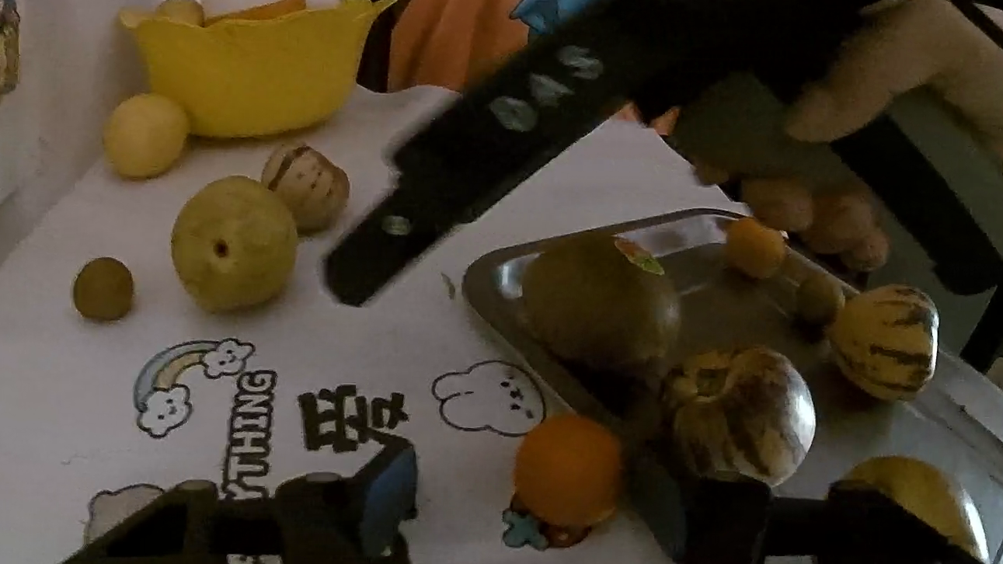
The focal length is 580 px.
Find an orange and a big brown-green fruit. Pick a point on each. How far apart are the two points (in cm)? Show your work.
Orange: at (567, 472), depth ≈ 15.2 cm
Big brown-green fruit: at (599, 308), depth ≈ 19.7 cm
Gap in the image plane ≈ 4.7 cm
Depth gap = 19.7 − 15.2 = 4.5 cm
Total distance = √(gap in the image plane² + depth gap²) = √(4.7² + 4.5²) = 6.5 cm
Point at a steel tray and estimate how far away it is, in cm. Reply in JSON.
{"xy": [485, 270], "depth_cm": 25.5}
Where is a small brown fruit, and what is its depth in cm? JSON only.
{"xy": [102, 287], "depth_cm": 19.2}
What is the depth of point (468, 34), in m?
0.714
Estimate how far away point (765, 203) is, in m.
0.155
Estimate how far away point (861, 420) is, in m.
0.218
